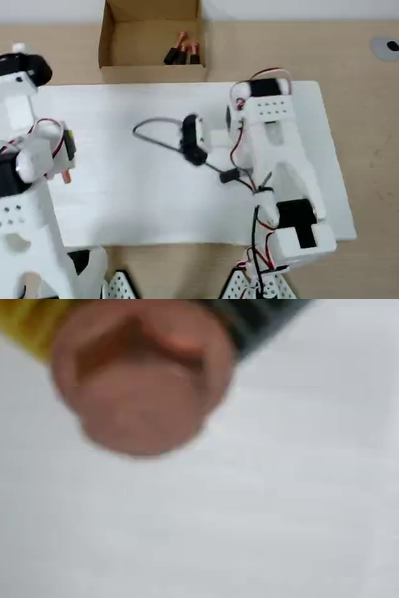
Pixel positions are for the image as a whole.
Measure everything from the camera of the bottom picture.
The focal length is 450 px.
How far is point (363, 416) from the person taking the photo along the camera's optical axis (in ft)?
1.011

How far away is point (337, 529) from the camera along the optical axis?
0.958 feet

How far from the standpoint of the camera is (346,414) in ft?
1.014

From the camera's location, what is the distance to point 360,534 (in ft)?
0.955

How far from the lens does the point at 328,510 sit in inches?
11.61

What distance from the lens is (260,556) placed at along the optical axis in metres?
0.290

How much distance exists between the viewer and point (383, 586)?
28.3 cm

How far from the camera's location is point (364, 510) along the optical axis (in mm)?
294

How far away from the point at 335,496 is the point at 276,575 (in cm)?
6.4

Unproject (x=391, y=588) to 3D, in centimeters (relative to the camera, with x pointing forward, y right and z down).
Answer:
(28.3, 11.8, 8.6)

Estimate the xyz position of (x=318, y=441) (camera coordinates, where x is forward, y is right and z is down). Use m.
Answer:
(0.305, 0.078, -0.004)
